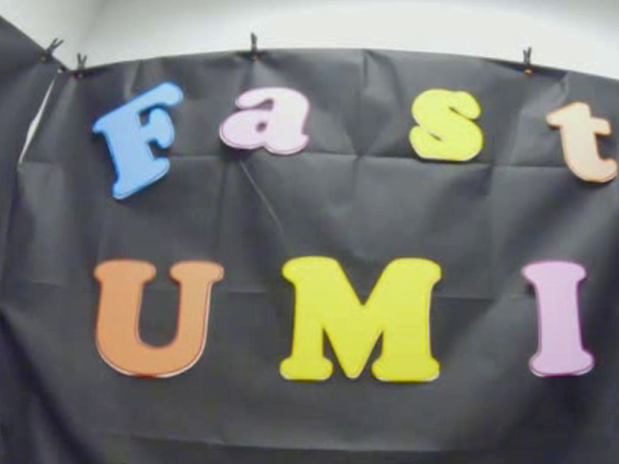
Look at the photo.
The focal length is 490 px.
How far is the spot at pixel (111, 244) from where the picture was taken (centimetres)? It's 123.3 cm away.
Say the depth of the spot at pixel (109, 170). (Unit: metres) I'd estimate 1.345 m.
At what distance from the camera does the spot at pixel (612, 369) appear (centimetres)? Its depth is about 95.7 cm.
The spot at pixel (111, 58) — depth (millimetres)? Maybe 1551 mm.
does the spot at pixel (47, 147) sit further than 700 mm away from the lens Yep
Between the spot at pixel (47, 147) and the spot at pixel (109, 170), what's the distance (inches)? About 9.9 in.
